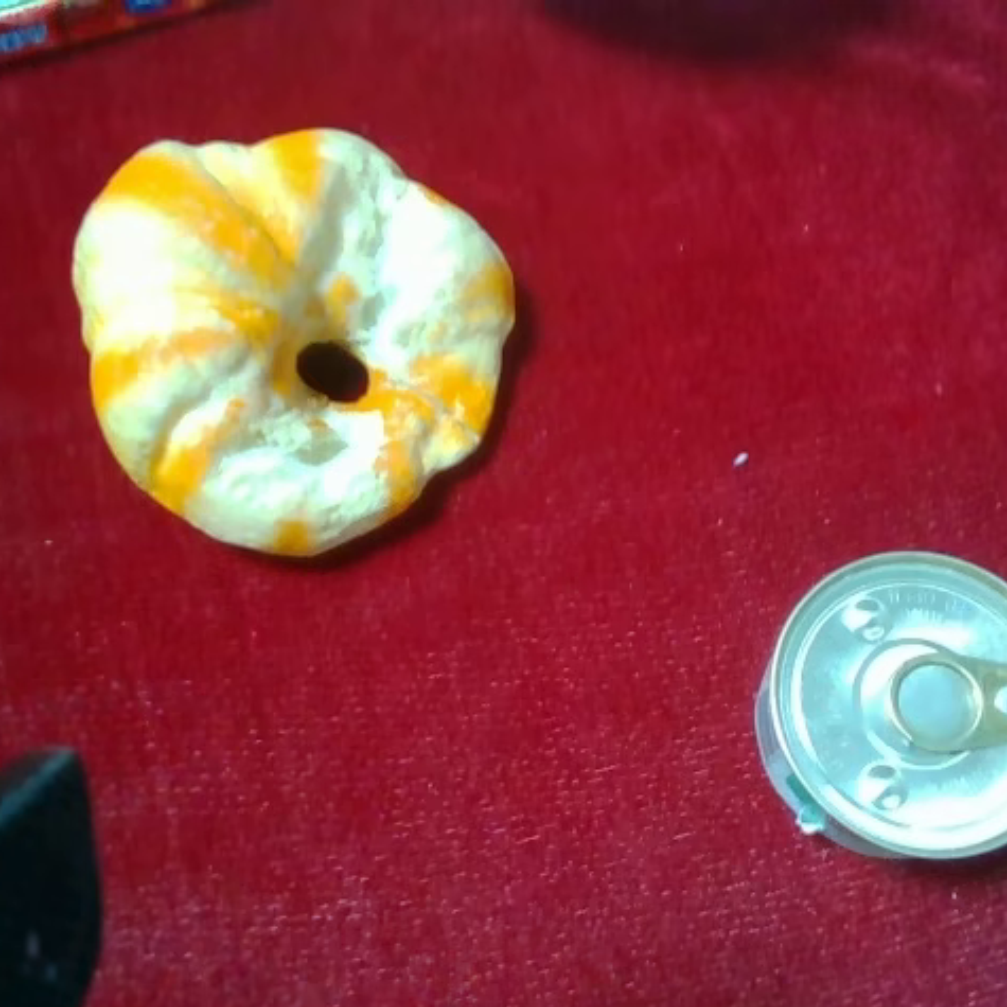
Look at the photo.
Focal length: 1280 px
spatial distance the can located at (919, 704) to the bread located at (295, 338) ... 17 centimetres
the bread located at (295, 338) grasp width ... 10 centimetres
